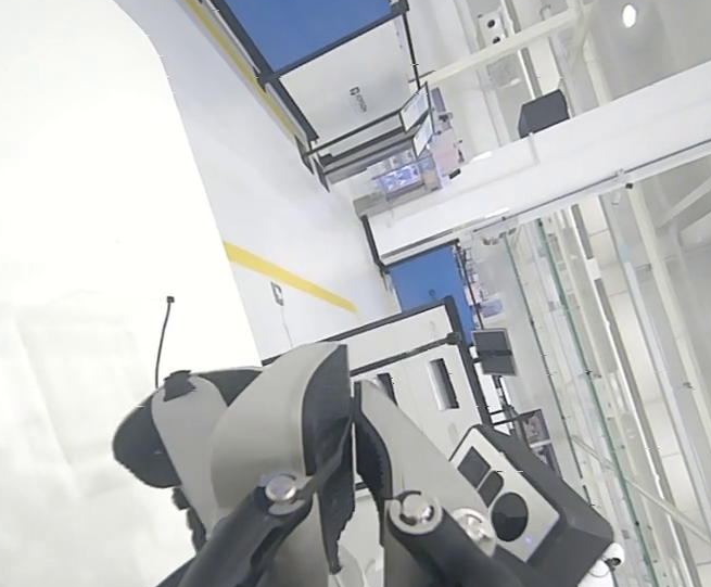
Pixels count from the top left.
Between the surface at <566, 270> and the surface at <368, 35>, which is further from where the shot was taken?
(A) the surface at <566, 270> (B) the surface at <368, 35>
A

Is the surface at <224, 142> less than 5 meters away from where the picture was taken?
(A) Yes (B) No
A

Depth reading at the surface at <192, 18>?
(A) 2.4 meters (B) 4.0 meters
A

What is the distance between the camera and the surface at <660, 497>?
(A) 4.3 meters (B) 8.0 meters
A

The surface at <519, 96> and the surface at <345, 280>: which one is nearer to the camera?
(A) the surface at <519, 96> (B) the surface at <345, 280>
B

Report the point-to-point distance between the surface at <345, 280> and the surface at <224, 142>.
(A) 1.5 meters (B) 0.4 meters (C) 0.8 meters
A

